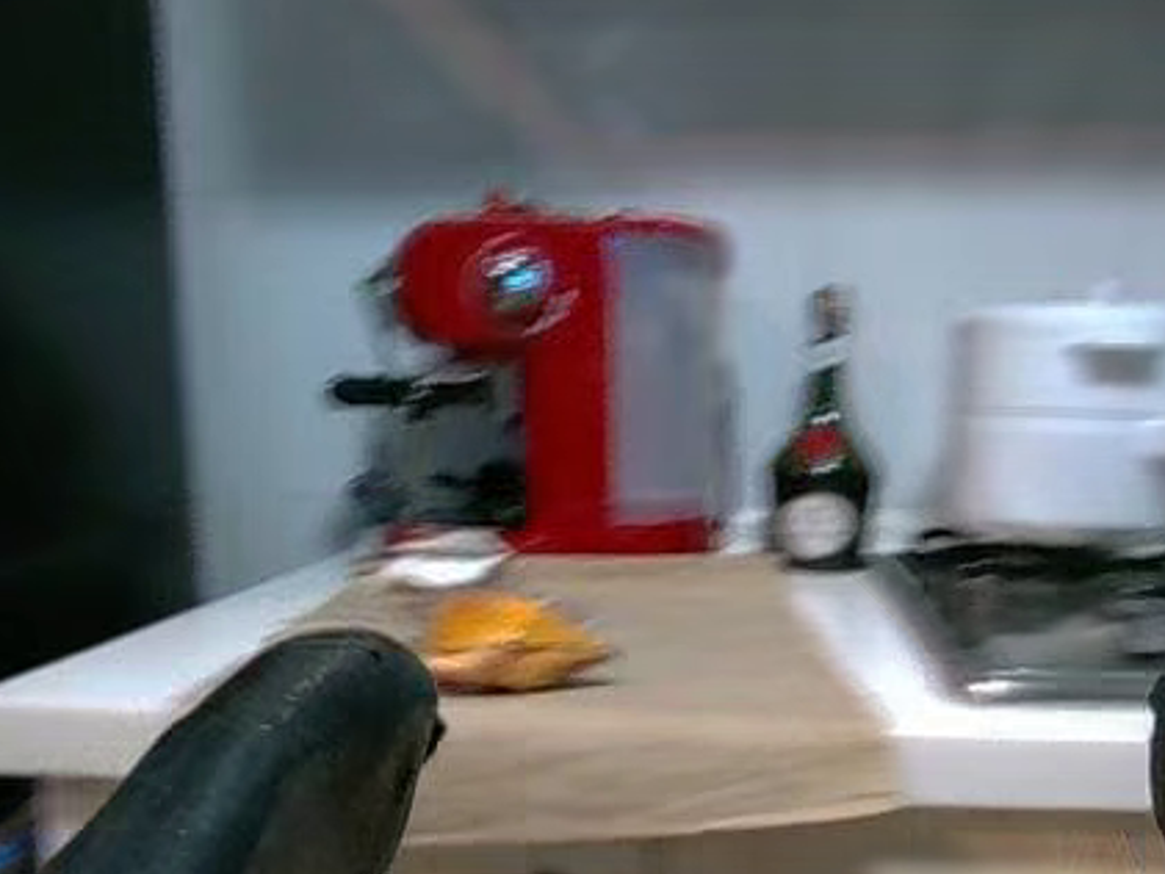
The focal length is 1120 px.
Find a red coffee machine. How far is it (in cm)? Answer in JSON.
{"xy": [582, 316], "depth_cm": 81.5}
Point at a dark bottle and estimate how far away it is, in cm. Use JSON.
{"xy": [823, 477], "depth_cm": 91.5}
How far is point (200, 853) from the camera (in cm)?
6.2
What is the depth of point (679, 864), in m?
0.52
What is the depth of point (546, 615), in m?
0.55
